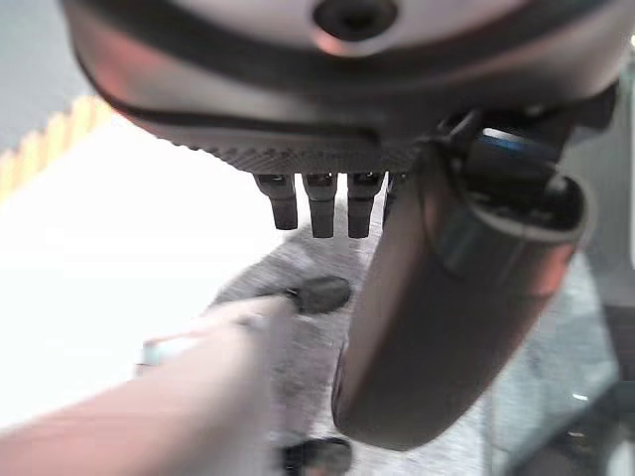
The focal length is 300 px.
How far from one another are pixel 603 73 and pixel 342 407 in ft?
0.347

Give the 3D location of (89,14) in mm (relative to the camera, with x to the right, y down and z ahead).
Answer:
(-37, -36, 44)

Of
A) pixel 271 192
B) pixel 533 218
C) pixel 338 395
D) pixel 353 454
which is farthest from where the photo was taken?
pixel 353 454

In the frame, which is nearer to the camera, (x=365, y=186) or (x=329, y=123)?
(x=329, y=123)

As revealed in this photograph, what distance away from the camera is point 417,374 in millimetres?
76

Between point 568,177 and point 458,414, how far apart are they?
2.52 inches

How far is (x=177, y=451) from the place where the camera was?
12.8cm

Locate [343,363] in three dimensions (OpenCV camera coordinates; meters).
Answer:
(0.004, 0.037, 0.099)

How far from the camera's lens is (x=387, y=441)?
0.095m

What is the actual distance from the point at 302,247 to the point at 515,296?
523 millimetres

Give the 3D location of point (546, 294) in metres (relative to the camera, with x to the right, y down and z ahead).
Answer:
(0.042, 0.008, 0.059)

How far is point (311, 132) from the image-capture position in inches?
2.40

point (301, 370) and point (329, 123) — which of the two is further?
point (301, 370)

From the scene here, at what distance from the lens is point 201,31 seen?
46 mm

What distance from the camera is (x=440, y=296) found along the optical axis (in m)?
0.063

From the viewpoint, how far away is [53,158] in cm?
53.9

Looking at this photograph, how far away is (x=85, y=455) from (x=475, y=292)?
0.152m

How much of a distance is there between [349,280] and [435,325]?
0.510m

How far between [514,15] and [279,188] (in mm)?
105

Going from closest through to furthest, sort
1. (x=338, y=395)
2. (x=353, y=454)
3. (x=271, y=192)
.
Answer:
(x=338, y=395) → (x=271, y=192) → (x=353, y=454)

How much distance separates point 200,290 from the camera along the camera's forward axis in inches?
21.68

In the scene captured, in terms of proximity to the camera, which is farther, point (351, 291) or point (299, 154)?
point (351, 291)

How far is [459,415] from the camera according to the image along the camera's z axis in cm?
8.1
